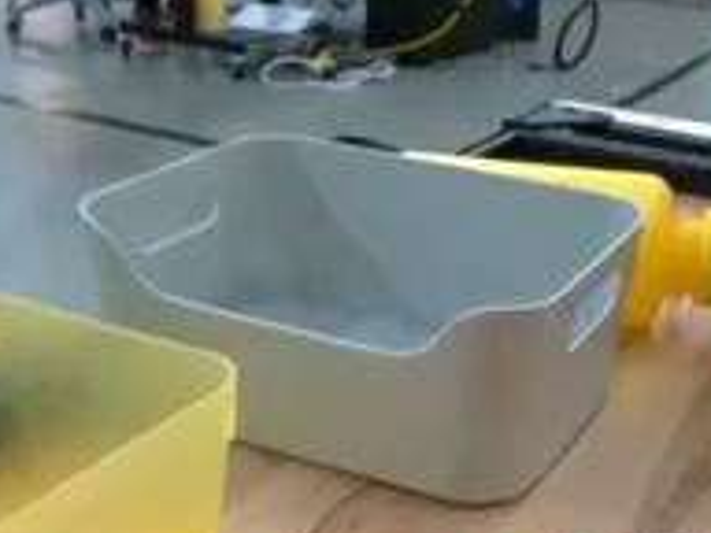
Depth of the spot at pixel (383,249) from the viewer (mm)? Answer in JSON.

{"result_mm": 554}

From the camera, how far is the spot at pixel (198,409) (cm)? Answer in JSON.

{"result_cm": 36.1}

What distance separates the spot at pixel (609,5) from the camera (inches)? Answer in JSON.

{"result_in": 231.0}

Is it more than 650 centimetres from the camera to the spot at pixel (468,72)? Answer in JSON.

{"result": false}

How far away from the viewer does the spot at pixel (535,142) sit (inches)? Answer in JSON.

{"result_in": 31.8}

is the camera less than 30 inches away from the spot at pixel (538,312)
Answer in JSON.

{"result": true}

